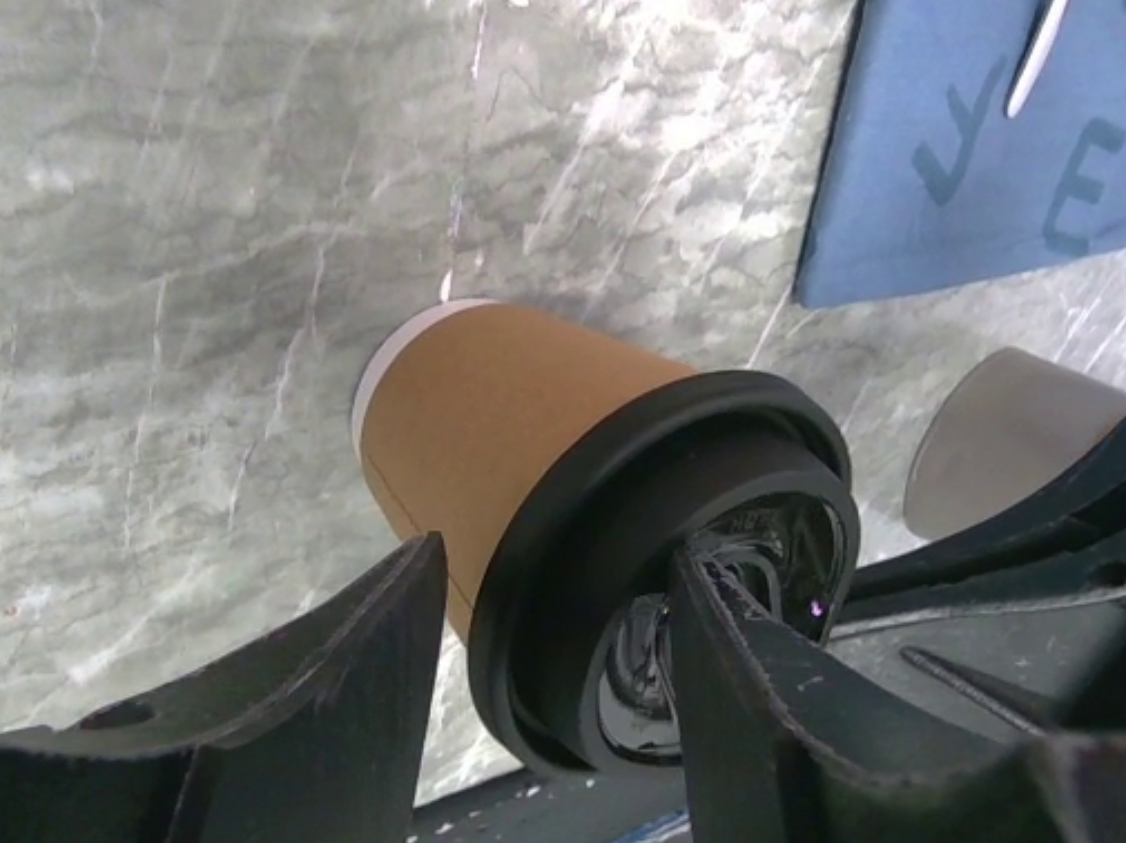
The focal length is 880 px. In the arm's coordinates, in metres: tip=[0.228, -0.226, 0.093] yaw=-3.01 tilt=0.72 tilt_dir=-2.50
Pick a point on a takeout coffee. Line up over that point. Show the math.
Takeout coffee: pixel (525, 418)
Going straight down, the gripper lands at: (553, 559)
Error right in the picture ≈ 0.010 m (as if seen from straight overhead; perspective puts the point's pixel left of the landing spot)
Error up in the picture ≈ 0.015 m
Picture right, in the arm's axes = (cos(yaw), sin(yaw)) = (cos(-3.01), sin(-3.01)) = (-0.991, -0.131)
Picture up, in the arm's axes = (-sin(yaw), cos(yaw)) = (0.131, -0.991)
Move = error right × picture right + error up × picture up = 0.010 × (-0.991, -0.131) + 0.015 × (0.131, -0.991) = (-0.008, -0.016) m
New position = tip + move = (0.228, -0.226) + (-0.008, -0.016) = (0.220, -0.242) m
Length of the move = √((-0.008)² + (-0.016)²) = 0.018 m
Already lined up (within 0.02 m)? 0.018 < 0.02, so yes
